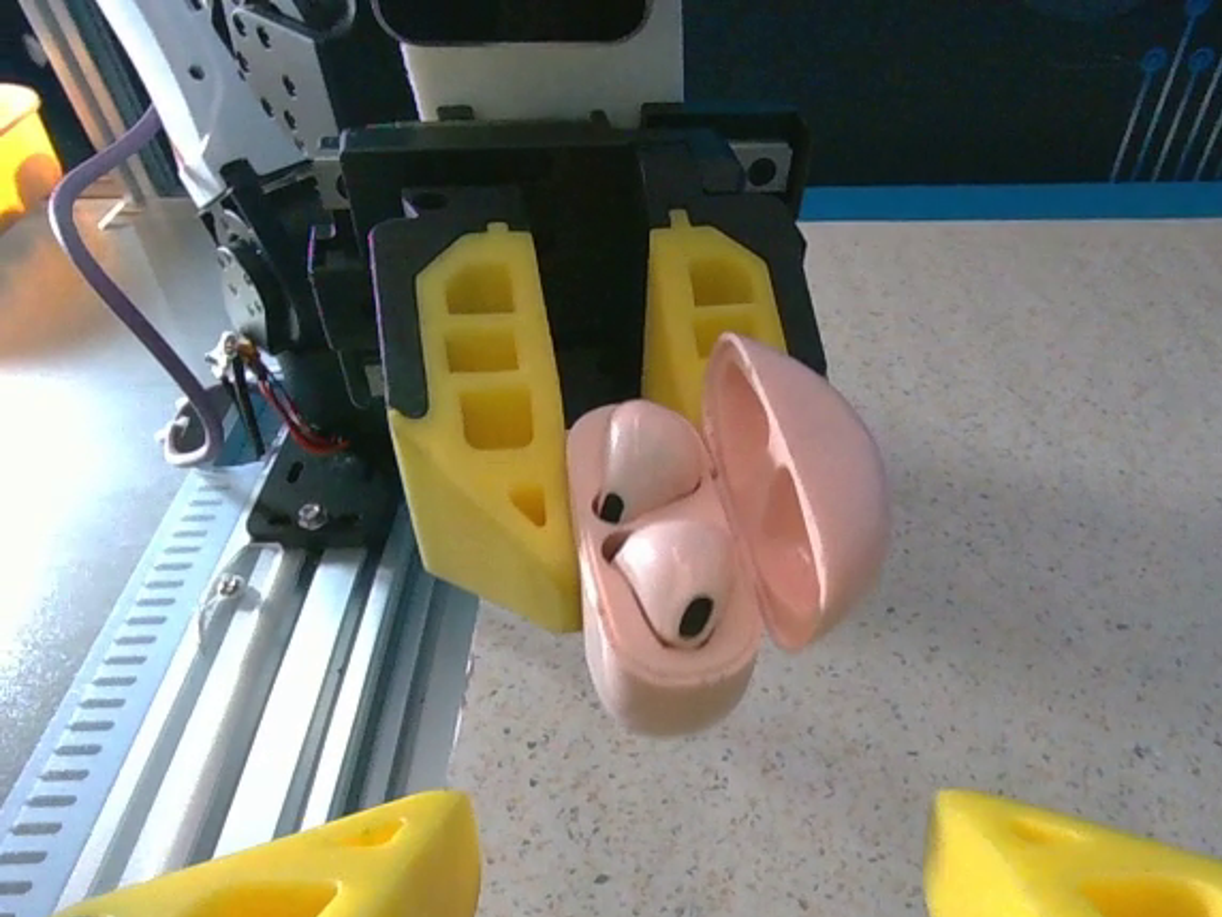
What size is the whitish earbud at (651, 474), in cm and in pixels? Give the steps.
Real span ≈ 1.4 cm
Endpoints: (646, 512), (662, 407)
Span in the image = √((662 - 646)² + (512 - 407)²) = 106 px
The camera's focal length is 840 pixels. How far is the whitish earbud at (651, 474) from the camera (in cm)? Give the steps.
Distance from the camera = focal length × real span / span in the image = 840 × 1.4 / 106 = 11.1 cm
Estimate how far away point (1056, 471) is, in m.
0.454
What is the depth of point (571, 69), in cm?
15.5
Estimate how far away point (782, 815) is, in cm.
32.0
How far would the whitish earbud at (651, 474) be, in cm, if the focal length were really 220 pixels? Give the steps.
Distance from the camera = focal length × real span / span in the image = 220 × 1.4 / 106 = 2.9 cm
